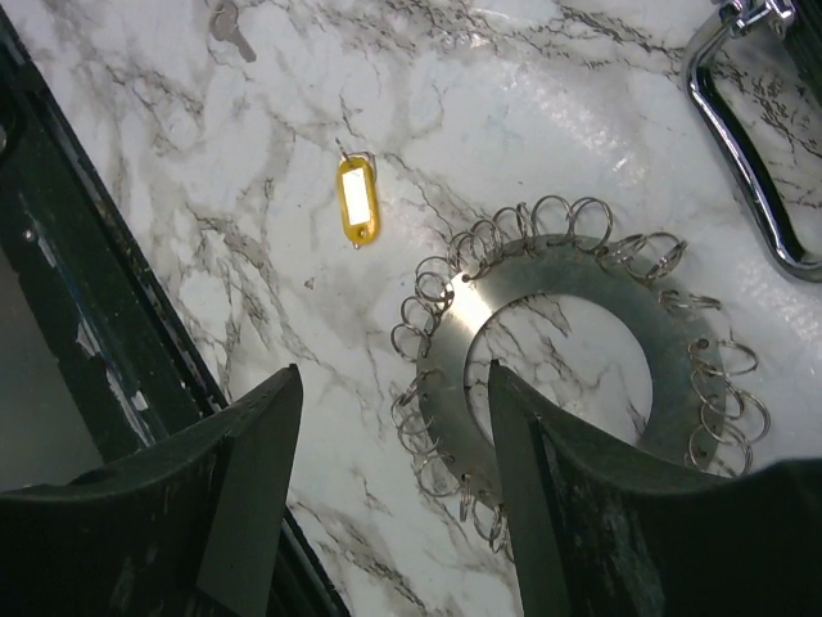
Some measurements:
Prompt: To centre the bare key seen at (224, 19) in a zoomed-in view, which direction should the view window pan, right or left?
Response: left

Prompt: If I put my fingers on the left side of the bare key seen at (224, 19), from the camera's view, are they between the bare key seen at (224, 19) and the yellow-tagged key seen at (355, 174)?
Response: no

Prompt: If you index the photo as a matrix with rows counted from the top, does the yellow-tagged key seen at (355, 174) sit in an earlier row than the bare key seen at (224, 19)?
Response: no

